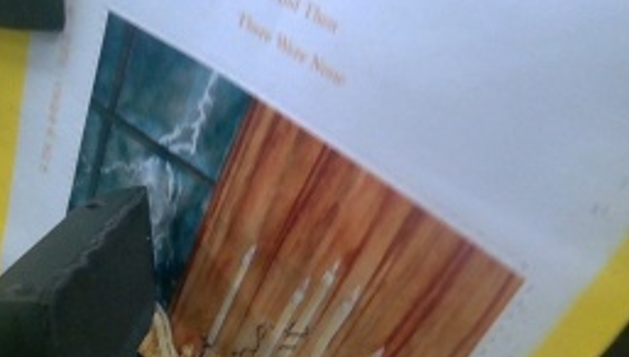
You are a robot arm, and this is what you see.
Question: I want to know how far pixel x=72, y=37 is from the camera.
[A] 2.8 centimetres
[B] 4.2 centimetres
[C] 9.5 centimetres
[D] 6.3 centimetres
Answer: C

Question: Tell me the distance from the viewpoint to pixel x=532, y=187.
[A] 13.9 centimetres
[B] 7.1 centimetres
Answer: B

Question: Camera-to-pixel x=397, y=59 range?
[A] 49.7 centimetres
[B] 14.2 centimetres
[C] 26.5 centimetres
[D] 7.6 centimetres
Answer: D

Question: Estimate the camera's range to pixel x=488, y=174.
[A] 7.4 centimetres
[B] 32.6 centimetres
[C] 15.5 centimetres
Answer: A

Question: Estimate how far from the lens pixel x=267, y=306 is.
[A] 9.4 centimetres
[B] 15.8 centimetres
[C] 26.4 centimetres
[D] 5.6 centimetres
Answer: A

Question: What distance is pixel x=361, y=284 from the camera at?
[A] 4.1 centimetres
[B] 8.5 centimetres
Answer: B

